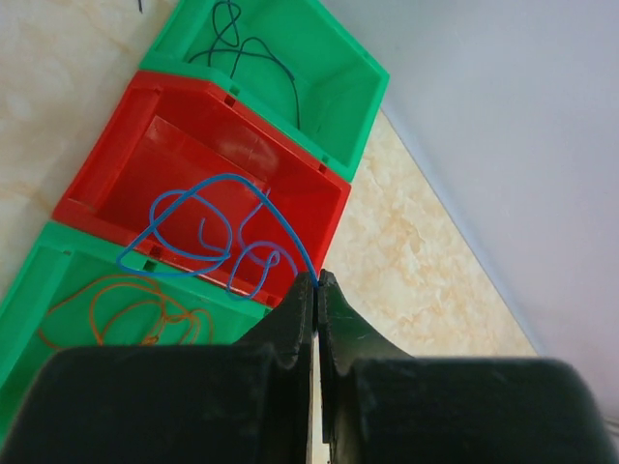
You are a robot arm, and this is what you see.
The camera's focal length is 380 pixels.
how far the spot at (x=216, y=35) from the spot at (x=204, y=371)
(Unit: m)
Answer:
0.359 m.
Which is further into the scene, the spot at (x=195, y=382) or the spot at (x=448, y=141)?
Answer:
The spot at (x=448, y=141).
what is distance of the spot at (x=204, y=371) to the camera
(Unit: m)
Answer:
0.033 m.
